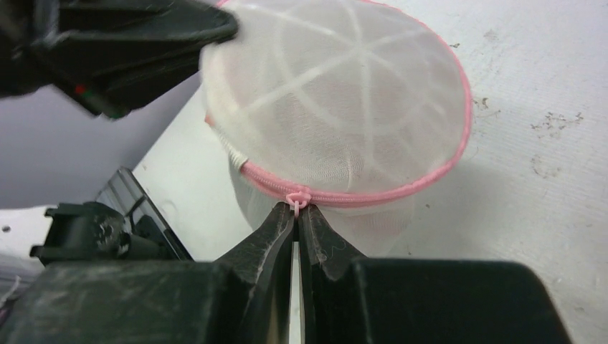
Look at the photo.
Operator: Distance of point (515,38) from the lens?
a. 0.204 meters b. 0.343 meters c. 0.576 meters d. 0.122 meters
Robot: b
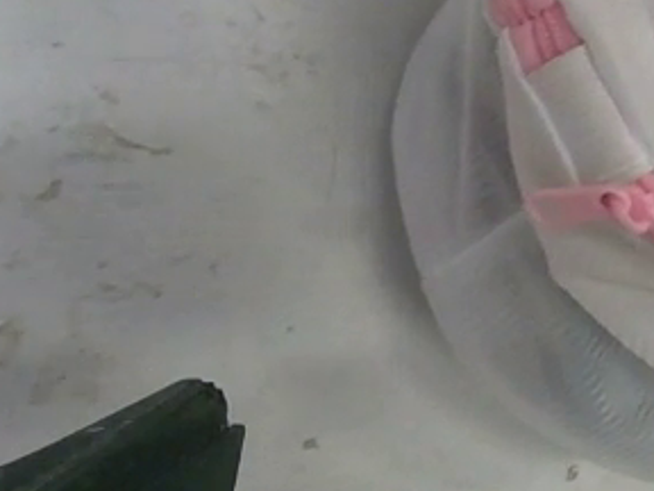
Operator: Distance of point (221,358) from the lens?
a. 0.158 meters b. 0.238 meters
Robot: b
